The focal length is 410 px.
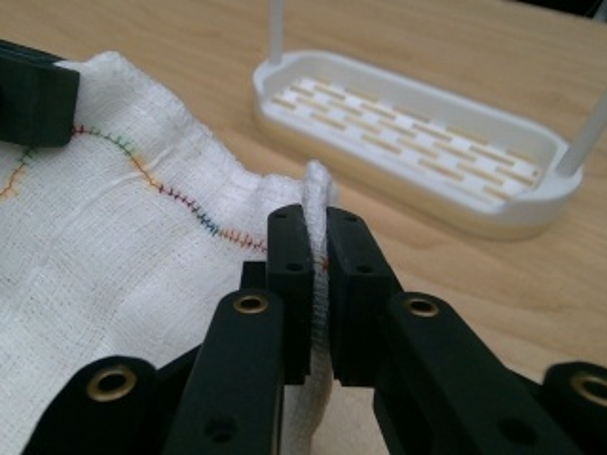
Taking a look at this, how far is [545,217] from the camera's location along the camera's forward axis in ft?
0.59

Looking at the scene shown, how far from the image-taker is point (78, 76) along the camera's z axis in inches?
3.83

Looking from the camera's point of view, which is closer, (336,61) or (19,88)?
(19,88)

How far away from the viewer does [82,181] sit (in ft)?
0.37

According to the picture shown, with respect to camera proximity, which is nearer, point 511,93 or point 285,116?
point 285,116

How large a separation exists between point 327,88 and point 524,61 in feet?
0.56

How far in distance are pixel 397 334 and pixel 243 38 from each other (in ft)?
1.00

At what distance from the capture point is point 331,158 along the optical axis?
208 mm

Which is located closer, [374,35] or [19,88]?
[19,88]

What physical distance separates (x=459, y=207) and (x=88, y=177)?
0.478 feet

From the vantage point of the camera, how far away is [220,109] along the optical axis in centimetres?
24.6

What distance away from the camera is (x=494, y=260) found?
17.8 cm

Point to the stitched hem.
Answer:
(152,179)

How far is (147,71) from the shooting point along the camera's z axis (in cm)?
27.4

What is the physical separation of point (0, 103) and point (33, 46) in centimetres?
26.6

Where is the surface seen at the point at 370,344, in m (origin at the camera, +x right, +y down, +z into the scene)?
(0.012, 0.021, 0.077)

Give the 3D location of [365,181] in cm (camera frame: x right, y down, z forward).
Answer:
(3.0, -2.3, 20.3)

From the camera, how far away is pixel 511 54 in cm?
32.2
